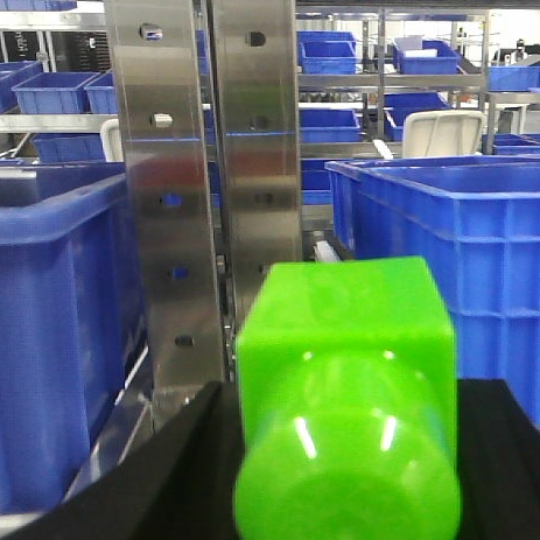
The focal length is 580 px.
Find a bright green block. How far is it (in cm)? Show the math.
Location: (348, 384)
Opposite edges: (240, 408), (456, 408)
Size in the image = 456 - 240 = 216 px
Actual size ~ 3.4 cm
Depth = focal length * actual size / size in the image = 580 * 3.4 / 216 = 9.1 cm
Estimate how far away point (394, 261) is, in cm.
12.1
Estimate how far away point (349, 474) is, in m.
0.076
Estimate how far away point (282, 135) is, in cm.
36.0
